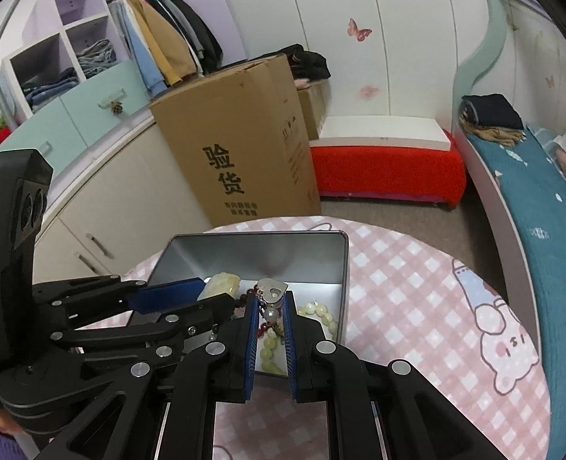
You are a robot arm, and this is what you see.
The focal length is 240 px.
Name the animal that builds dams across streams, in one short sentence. Beavers build dams across streams.
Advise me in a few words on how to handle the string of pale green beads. Lift gently, without tugging the string.
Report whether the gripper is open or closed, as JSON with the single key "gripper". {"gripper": "closed"}
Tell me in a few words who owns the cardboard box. Can't tell from the photo.
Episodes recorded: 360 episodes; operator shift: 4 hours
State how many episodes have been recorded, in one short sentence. 360 episodes have been recorded.
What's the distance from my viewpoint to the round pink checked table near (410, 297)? 0.176 meters
